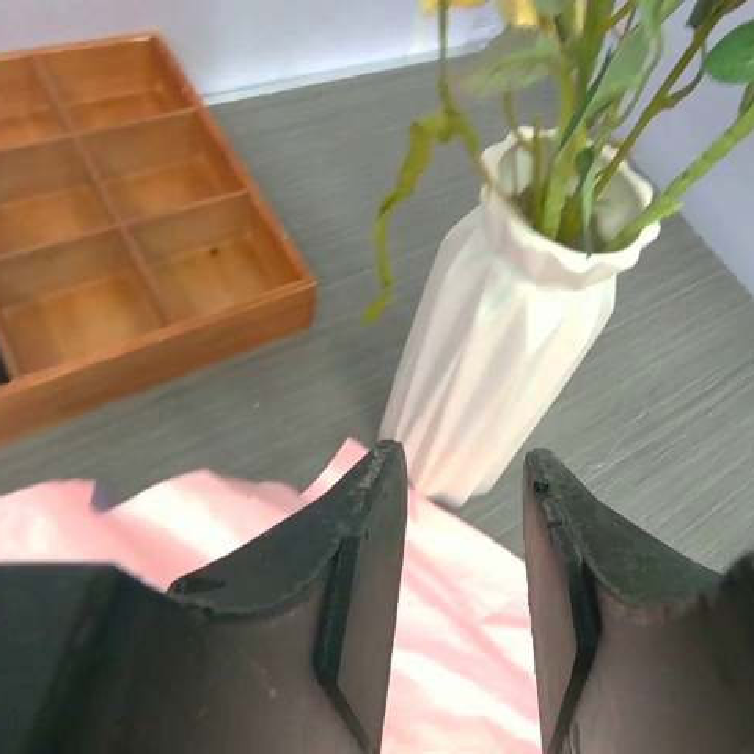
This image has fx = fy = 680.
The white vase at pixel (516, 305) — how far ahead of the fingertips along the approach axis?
Approx. 105 mm.
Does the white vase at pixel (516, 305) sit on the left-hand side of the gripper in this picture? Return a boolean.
False
